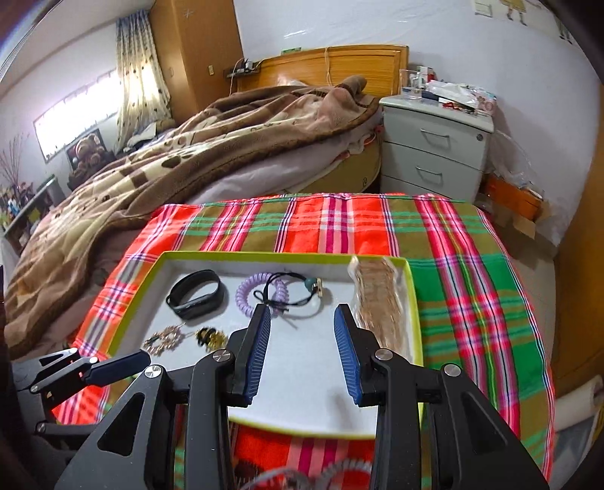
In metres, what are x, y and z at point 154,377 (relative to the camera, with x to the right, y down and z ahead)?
(-0.050, 0.043, 0.060)

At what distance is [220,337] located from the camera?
191mm

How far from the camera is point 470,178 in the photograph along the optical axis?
0.585m

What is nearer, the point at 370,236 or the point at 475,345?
the point at 475,345

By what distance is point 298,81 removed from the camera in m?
1.177

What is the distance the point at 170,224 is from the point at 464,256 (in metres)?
0.430

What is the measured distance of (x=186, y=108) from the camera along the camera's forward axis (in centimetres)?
160.7

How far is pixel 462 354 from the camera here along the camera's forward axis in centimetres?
15.1

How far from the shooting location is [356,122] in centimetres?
62.4

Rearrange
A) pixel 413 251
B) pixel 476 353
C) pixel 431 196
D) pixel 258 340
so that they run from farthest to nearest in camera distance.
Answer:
pixel 431 196
pixel 413 251
pixel 476 353
pixel 258 340

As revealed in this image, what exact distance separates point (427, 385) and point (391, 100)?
83.5 cm

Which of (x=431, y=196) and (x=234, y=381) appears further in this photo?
(x=431, y=196)

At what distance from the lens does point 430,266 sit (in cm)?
22.5

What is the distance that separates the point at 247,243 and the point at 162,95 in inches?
98.89

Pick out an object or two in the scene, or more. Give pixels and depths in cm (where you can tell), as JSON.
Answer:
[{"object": "grey nightstand", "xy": [434, 150], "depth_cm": 62.6}, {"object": "tray", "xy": [413, 301], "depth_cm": 16.8}, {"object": "beaded tie", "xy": [302, 291]}, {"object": "brown blanket", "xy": [188, 162], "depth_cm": 49.4}]

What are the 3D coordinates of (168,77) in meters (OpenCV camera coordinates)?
(-1.271, -1.698, 1.482)

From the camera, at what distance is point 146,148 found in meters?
1.016

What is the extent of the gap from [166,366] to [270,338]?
110 millimetres
